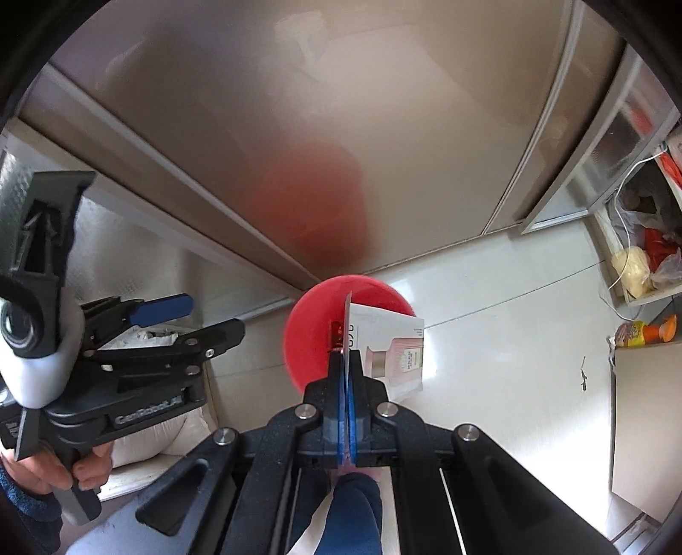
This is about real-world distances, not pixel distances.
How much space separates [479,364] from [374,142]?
1.612ft

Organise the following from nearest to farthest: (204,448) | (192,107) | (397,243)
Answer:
1. (204,448)
2. (192,107)
3. (397,243)

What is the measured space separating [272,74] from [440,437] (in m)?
0.199

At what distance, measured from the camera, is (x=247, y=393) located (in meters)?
0.611

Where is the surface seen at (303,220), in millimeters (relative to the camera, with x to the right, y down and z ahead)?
(-48, -84, 304)

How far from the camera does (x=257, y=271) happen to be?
15.57 inches

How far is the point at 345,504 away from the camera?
0.355 meters

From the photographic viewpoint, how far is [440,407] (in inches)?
19.46

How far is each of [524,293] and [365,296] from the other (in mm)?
391

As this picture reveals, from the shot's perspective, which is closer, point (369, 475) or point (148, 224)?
point (148, 224)

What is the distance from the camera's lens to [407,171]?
0.840ft

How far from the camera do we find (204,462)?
0.052 metres

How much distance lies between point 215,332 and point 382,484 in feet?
1.901

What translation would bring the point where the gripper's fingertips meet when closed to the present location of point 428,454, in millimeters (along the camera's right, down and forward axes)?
(22, 7, -72)

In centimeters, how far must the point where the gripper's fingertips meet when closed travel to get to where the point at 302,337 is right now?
30.2

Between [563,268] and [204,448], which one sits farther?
[563,268]

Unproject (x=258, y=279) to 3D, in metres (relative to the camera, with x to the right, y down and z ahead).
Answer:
(-0.139, -0.017, 0.414)

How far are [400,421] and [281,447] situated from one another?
3.7cm

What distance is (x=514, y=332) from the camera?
1.604 feet

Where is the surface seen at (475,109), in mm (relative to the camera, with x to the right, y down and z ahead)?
(120, -162, 172)

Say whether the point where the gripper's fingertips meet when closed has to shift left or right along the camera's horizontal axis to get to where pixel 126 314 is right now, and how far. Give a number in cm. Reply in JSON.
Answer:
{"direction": "left", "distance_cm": 14.1}

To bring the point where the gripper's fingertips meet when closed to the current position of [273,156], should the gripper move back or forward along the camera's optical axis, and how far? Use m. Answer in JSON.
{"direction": "forward", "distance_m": 0.062}

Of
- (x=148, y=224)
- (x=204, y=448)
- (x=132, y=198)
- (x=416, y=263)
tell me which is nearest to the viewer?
(x=204, y=448)

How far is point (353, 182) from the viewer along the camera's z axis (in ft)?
0.843

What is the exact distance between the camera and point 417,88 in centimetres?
14.8

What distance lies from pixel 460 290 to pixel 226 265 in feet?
1.545

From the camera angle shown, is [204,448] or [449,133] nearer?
[204,448]
